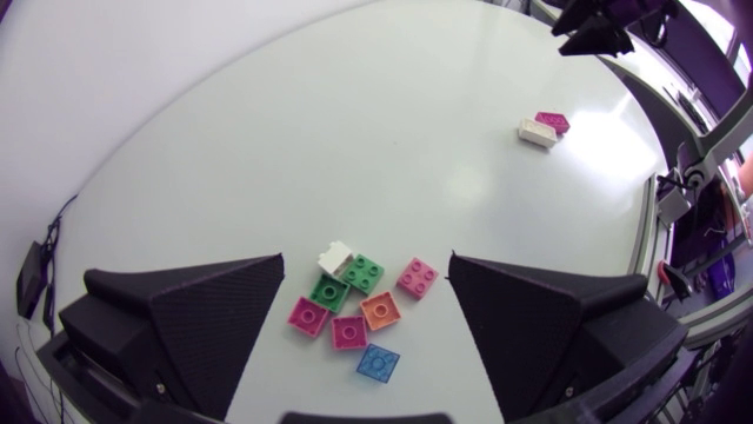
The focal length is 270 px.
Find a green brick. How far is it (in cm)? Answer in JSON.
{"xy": [361, 275], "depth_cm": 25.9}
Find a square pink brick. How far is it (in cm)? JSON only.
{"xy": [310, 316], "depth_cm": 24.4}
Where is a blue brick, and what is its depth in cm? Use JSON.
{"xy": [378, 364], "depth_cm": 21.1}
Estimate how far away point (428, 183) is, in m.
0.333
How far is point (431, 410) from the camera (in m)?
0.195
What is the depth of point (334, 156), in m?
0.364
